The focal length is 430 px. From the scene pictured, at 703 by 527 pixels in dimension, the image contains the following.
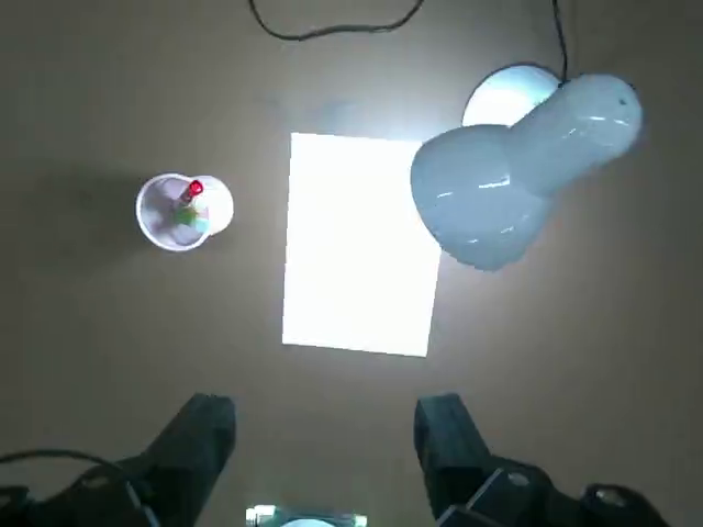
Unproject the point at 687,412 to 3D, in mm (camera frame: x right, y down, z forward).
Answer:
(496, 216, 629)

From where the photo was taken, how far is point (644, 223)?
565 millimetres

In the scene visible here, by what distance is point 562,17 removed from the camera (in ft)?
1.674

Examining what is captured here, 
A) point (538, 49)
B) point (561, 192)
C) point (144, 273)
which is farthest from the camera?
point (144, 273)

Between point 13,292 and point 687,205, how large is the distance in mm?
951

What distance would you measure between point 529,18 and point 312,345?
0.513 metres

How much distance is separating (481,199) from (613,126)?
0.265 ft

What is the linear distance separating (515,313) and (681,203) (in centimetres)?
25.7

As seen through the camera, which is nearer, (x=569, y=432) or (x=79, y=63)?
(x=79, y=63)

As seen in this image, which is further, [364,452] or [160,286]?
[364,452]

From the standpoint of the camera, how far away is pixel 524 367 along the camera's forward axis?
2.040ft

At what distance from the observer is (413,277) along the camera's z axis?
0.595m

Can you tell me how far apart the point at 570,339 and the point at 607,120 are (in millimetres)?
463

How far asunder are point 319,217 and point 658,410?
57.9cm

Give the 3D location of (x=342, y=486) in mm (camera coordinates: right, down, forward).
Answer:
(-21, 354, 682)

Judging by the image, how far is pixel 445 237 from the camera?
294mm

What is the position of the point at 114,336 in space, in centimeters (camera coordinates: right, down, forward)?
(-36.0, 10.3, 63.2)

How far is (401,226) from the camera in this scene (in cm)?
57.9

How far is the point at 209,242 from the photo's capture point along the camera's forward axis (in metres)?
0.593

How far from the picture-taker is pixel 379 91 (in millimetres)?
539

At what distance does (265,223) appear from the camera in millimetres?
584

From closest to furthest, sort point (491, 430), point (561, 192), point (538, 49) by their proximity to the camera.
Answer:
point (538, 49) < point (561, 192) < point (491, 430)

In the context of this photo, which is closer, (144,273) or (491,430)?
(144,273)
